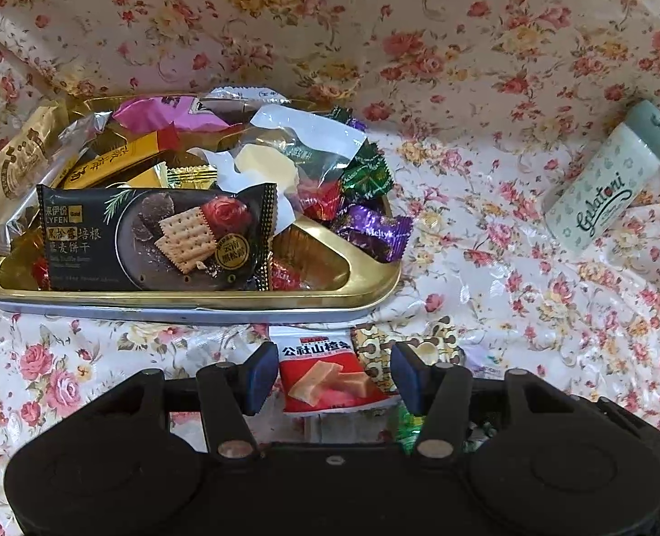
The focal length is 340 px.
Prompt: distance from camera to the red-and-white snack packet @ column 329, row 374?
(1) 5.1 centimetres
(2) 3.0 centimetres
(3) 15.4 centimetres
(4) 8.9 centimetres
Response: (3) 15.4 centimetres

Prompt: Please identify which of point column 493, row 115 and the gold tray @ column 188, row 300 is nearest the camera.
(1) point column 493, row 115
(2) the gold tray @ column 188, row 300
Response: (2) the gold tray @ column 188, row 300

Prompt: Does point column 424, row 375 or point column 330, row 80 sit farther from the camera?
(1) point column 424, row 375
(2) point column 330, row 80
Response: (2) point column 330, row 80

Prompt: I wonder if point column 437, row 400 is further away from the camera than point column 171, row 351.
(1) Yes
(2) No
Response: (2) No

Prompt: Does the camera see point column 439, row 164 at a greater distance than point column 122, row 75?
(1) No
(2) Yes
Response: (2) Yes

